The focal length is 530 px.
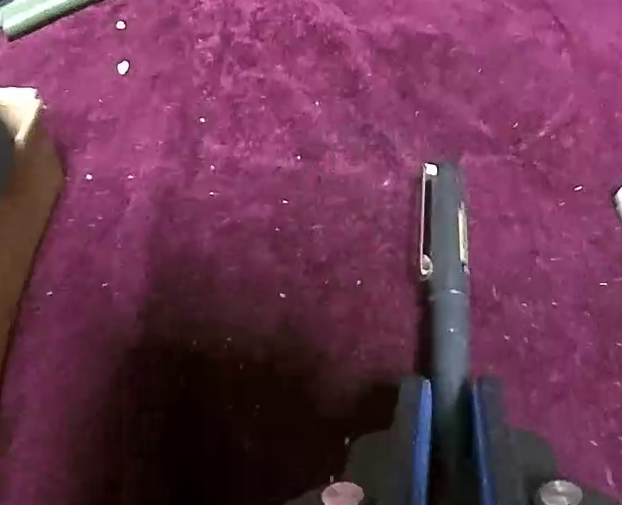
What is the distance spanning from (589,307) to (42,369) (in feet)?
0.547

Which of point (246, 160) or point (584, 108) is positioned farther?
point (584, 108)

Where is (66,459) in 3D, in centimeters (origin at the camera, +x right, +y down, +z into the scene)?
(-6.6, 5.1, 12.0)

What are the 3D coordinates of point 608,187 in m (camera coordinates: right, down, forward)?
(0.114, -0.026, 0.182)

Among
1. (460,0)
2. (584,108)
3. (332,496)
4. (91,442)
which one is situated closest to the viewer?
(332,496)

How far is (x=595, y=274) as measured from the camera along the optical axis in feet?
0.522

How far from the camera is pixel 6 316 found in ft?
0.432

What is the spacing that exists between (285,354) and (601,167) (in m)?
0.146

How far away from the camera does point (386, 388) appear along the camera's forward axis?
13.6cm

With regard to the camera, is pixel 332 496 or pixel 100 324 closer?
pixel 332 496

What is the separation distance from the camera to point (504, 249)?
16.3 cm

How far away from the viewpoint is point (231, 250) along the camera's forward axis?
15.7 centimetres

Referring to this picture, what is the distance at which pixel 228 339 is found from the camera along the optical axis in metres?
0.142

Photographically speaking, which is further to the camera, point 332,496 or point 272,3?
point 272,3

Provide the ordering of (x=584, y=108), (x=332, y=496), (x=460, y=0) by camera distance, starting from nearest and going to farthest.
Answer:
(x=332, y=496) → (x=584, y=108) → (x=460, y=0)

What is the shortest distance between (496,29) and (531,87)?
0.045 meters

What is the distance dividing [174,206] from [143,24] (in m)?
0.108

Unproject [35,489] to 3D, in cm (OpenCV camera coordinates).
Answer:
(-7.5, 5.9, 11.5)

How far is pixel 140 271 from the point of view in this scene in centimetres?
15.1

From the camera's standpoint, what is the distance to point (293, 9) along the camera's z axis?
0.752ft

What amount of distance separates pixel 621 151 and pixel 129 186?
0.639 feet

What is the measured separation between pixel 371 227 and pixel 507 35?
143 mm

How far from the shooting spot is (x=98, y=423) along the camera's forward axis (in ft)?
0.414
